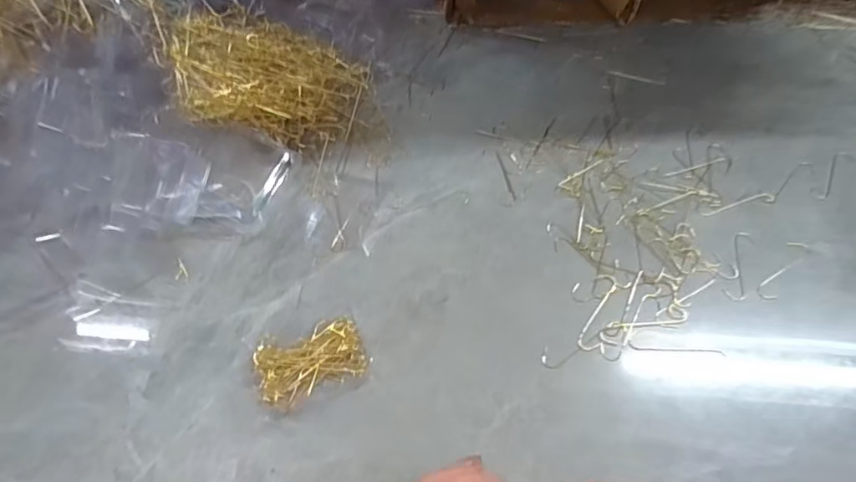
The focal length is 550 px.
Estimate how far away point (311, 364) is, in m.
0.363
